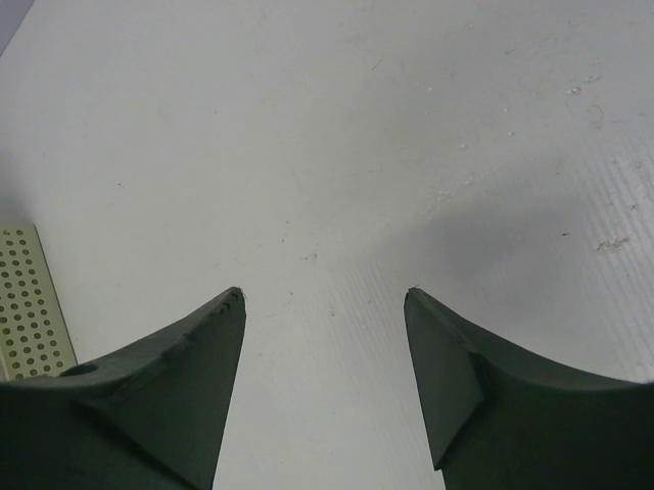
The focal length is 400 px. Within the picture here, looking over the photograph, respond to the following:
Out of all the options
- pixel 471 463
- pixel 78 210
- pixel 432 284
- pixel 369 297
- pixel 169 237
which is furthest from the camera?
pixel 78 210

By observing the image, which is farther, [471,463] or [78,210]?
[78,210]

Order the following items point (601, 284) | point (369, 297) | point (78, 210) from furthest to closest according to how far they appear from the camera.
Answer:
point (78, 210)
point (369, 297)
point (601, 284)

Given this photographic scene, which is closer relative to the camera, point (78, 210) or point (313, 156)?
point (313, 156)

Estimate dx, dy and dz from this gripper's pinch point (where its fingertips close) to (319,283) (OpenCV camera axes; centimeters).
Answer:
(-0.6, 1.2, 18.5)

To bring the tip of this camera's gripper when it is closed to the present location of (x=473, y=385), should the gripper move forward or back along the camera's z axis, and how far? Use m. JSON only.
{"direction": "back", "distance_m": 0.070}

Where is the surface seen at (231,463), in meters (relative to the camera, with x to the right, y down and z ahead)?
(-0.100, 0.223, 0.408)

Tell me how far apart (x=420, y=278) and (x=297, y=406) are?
0.168m

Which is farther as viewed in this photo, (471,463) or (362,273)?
(362,273)

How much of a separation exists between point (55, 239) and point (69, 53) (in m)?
0.242

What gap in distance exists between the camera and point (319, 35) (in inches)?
12.35

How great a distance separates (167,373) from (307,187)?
266 mm

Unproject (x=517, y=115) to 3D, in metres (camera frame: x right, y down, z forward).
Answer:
(0.119, -0.084, 0.249)

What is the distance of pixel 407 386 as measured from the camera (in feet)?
0.993

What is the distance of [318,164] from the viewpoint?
325 millimetres

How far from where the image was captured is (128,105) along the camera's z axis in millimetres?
440

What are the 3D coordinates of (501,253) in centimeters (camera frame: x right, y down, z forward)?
(11.4, 0.4, 26.1)

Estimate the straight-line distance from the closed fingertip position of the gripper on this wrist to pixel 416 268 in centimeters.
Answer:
15.6

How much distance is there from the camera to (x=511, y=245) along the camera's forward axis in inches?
10.14

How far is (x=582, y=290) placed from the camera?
239 mm

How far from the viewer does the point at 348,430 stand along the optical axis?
1.090 ft

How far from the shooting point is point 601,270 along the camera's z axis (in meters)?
0.234

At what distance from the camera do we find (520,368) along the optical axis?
7.4 cm

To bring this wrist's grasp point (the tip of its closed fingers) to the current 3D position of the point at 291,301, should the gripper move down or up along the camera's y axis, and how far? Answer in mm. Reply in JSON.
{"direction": "down", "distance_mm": 30}

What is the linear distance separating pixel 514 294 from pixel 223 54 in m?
0.321

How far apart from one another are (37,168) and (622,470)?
68.5 centimetres

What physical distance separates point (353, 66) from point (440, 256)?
15.8cm
